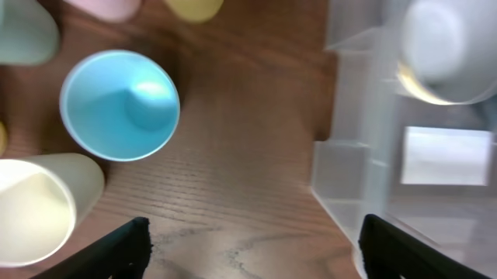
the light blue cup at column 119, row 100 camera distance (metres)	0.234
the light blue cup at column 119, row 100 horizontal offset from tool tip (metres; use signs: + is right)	-0.121
